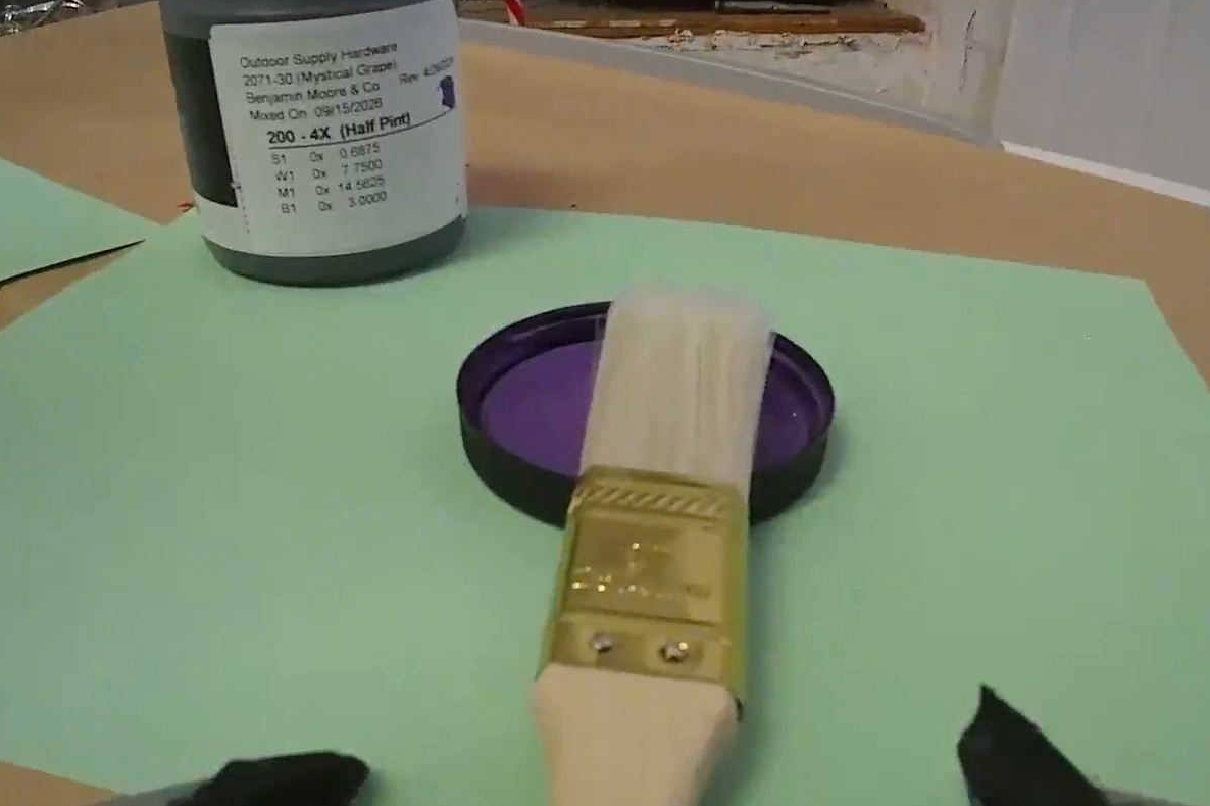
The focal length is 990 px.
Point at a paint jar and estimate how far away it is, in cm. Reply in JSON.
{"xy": [307, 39], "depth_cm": 21.3}
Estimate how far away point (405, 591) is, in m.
0.16
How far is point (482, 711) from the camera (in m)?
0.14
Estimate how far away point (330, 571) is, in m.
0.16
